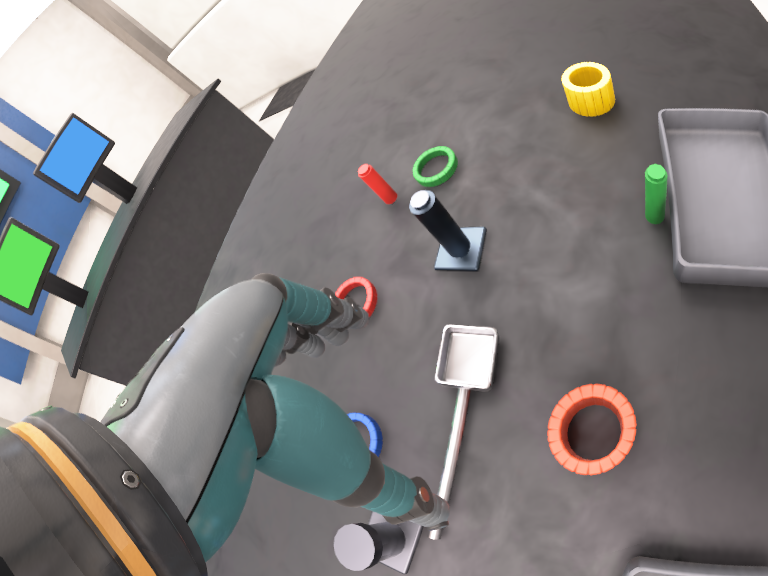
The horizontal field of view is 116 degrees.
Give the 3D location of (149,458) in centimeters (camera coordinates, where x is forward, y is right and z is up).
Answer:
(6.0, -4.7, -3.4)

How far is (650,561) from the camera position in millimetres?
169

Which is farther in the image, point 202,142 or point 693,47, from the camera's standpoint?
point 202,142

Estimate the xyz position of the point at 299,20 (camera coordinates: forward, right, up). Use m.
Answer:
(2.615, -0.721, 2.283)

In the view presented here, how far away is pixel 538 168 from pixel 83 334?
2.327 meters

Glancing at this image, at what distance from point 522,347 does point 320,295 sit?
0.708 ft

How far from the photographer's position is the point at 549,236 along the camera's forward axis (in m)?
0.343

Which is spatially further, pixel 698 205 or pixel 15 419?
pixel 15 419

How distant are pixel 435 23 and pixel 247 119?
2.315 m

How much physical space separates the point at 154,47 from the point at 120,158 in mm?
1686

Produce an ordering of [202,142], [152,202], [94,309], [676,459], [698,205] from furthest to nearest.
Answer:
[202,142] → [152,202] → [94,309] → [698,205] → [676,459]

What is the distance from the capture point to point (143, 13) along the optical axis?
2693 millimetres

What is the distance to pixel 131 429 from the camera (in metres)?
0.066

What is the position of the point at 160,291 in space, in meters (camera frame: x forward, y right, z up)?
(2.122, -1.423, -0.022)

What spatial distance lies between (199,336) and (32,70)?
5890 millimetres

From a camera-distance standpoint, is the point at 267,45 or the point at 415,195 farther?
the point at 267,45

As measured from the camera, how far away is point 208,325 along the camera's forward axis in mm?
100

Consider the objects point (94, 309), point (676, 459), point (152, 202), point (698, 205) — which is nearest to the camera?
point (676, 459)

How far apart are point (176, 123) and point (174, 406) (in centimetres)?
304.9

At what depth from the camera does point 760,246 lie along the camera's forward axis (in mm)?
209

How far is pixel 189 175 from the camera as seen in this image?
87.58 inches

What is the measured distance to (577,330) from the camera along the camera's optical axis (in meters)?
0.293

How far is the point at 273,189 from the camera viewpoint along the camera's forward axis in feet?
2.276
